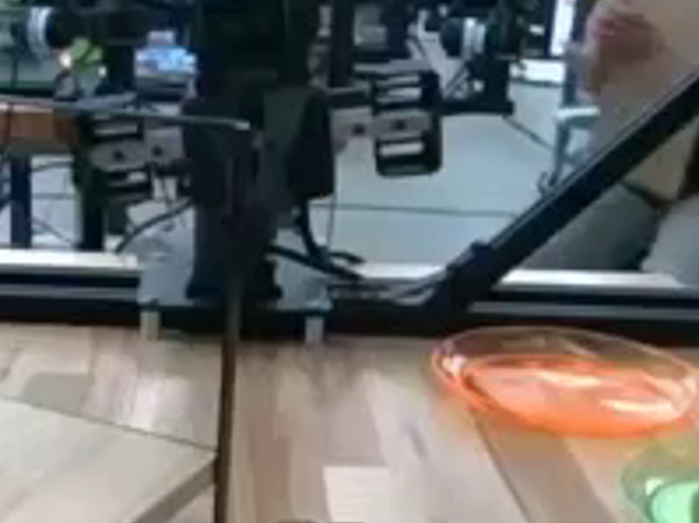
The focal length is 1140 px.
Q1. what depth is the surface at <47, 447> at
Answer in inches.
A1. ~18.2 in.

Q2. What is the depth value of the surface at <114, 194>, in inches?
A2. ~23.8 in.

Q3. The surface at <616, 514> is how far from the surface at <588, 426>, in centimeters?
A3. ~9.6 cm.

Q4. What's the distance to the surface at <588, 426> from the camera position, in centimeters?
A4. ~63.4 cm.

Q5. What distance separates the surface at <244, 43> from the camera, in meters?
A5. ~0.570 m.

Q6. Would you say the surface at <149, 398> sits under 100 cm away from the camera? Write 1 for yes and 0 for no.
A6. 1

